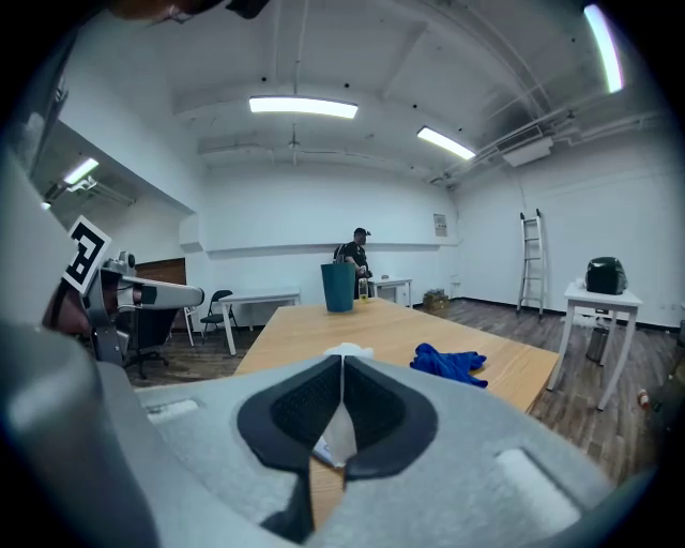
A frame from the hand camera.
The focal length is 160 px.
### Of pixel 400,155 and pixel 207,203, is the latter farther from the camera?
No.

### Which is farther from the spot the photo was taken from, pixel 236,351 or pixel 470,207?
pixel 470,207

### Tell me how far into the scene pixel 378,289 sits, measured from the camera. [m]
2.83

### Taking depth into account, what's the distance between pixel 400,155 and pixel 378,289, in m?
2.70

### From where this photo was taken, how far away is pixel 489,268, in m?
2.86

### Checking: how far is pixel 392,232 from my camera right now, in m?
3.10

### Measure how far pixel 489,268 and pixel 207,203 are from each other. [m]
5.67

